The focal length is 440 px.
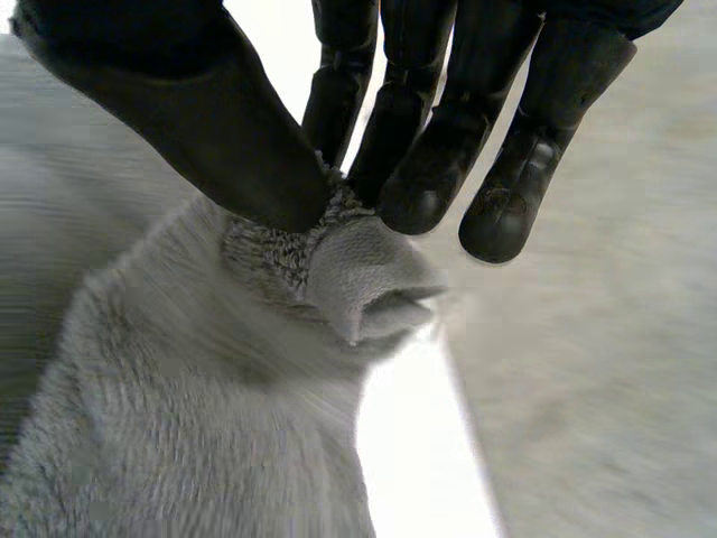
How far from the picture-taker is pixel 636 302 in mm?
538

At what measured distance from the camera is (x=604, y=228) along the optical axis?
585 mm

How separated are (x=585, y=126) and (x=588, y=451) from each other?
1.461ft

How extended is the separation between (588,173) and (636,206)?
0.264 ft

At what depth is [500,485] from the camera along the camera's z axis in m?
0.551

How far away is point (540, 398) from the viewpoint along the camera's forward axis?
0.560 m

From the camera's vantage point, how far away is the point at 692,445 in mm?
470

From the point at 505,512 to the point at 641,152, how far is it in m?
0.501

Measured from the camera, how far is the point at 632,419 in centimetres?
50.4

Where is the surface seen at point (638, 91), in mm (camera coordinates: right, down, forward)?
(401, -246, 618)

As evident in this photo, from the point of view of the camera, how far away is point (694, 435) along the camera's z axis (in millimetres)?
472

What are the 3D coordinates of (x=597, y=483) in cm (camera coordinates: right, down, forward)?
(27.9, 25.1, 50.2)

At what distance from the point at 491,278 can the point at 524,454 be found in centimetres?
23.7

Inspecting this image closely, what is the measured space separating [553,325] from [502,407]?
127mm

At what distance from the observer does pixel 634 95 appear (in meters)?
0.619

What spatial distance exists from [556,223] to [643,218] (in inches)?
4.12

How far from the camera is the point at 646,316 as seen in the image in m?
0.529

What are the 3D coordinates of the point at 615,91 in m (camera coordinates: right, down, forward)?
(0.379, -0.252, 0.635)
